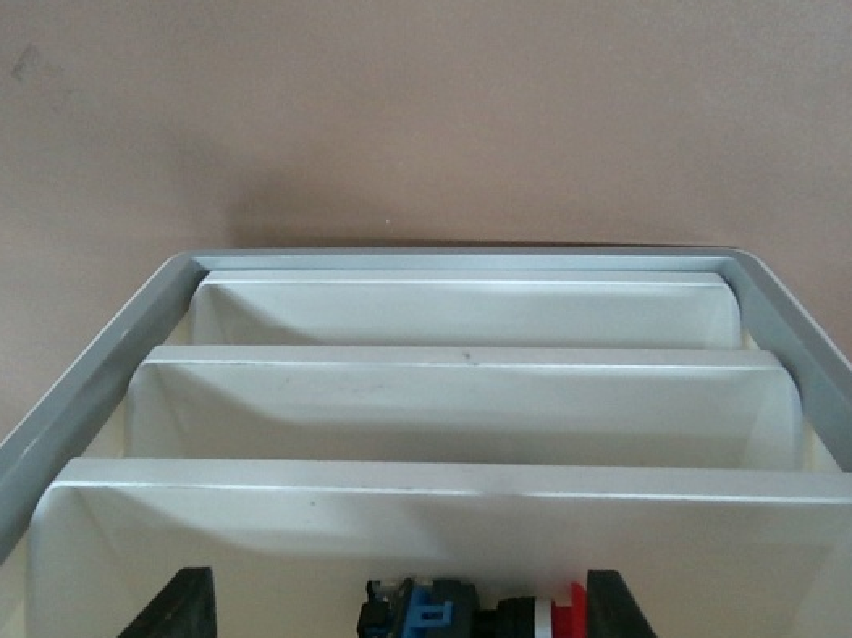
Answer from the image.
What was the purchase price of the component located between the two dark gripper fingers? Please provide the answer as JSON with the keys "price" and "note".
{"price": null, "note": "The purchase price cannot be determined from the photo."}
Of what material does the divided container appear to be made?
The container appears to be made of plastic.
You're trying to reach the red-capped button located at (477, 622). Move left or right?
right
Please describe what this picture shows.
The picture shows an off-white container with parallel dividers and a grey rim on a brownish surface, with two dark gripper fingers on either side of a small black, blue and red component at the bottom edge.
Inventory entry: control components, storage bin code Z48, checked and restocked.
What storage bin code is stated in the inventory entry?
The stated storage bin code is Z48.
